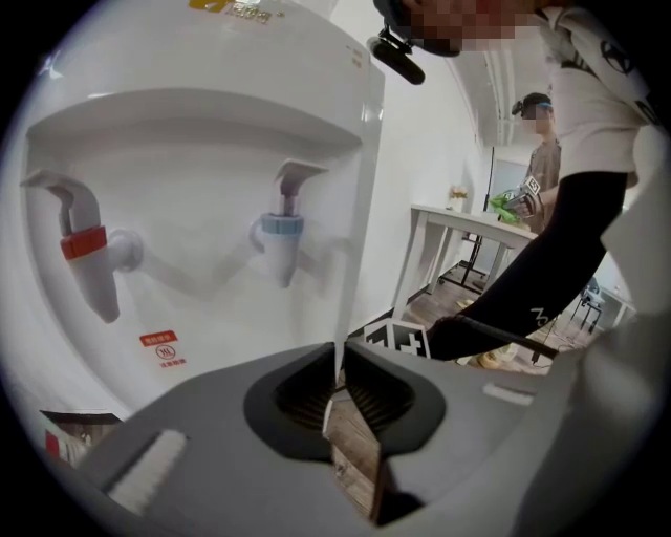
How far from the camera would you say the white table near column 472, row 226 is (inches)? 21.3 inches
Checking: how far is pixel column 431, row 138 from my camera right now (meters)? 0.656 meters
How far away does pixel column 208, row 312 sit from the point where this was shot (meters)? 0.105 meters
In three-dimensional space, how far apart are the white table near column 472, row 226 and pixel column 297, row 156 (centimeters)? 75.8 centimeters
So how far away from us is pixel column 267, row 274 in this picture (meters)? 0.130 meters
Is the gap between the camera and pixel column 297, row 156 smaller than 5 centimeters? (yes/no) no
